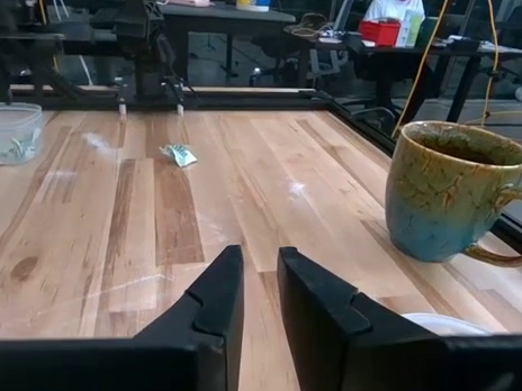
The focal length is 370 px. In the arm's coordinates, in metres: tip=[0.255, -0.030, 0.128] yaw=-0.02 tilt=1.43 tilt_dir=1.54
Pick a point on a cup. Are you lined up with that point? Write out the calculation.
Cup: pixel (460, 164)
Going straight down, the gripper lands: below the picture
Offset right in the picture ≈ 0.169 m
Offset up in the picture ≈ 0.169 m
Picture right, in the arm's axes = (cos(yaw), sin(yaw)) = (cos(-0.02), sin(-0.02)) = (1.000, -0.020)
Picture up, in the arm's axes = (-sin(yaw), cos(yaw)) = (0.020, 1.000)
Move = offset right × picture right + offset up × picture up = 0.169 × (1.000, -0.020) + 0.169 × (0.020, 1.000) = (0.172, 0.166) m
New position = tip + move = (0.255, -0.030) + (0.172, 0.166) = (0.427, 0.136) m
Length of the move = √(0.172² + 0.166²) = 0.239 m
Lined up (within 0.02 m)? 0.239 ≥ 0.02, so no
